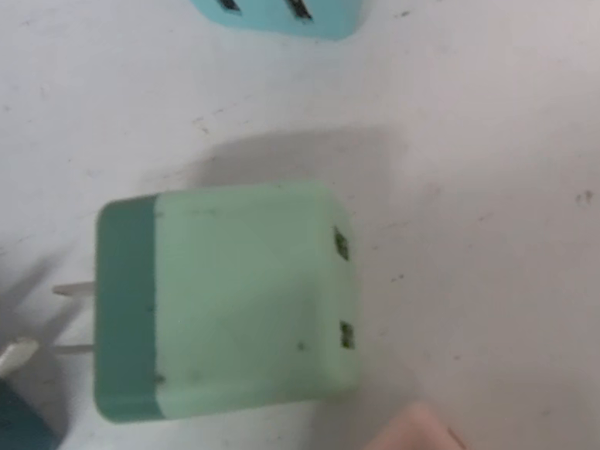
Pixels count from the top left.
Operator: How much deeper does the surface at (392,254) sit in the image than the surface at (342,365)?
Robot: Approximately 0.8 inches
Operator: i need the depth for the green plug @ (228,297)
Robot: Approximately 4.1 inches
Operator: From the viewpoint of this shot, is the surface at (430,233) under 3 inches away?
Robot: No
